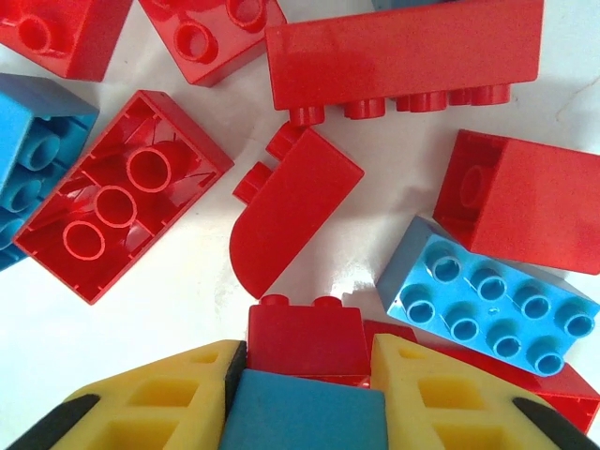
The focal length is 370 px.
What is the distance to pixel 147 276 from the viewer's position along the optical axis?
0.461 feet

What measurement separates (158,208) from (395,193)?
80 mm

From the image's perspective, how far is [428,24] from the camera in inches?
3.32

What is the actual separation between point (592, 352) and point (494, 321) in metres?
0.060

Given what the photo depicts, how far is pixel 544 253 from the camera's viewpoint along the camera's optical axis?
0.329 feet

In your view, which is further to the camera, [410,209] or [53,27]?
[410,209]

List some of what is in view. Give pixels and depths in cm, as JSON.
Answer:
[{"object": "blue lego", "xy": [302, 414], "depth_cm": 6.5}]

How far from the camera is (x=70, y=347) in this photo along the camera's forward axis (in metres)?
0.152

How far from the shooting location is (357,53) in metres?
0.087

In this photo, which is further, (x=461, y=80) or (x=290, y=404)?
(x=461, y=80)

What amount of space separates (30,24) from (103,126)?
34mm

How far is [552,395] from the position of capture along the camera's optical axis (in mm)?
127

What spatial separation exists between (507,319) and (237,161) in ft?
0.344

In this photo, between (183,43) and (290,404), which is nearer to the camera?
(290,404)

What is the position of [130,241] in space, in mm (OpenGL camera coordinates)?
(-58, -6, -127)

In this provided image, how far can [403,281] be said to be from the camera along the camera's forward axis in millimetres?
119

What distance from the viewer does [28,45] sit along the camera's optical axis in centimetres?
9.5

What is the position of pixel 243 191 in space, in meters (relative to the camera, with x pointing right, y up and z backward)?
(-0.015, 0.009, -0.102)
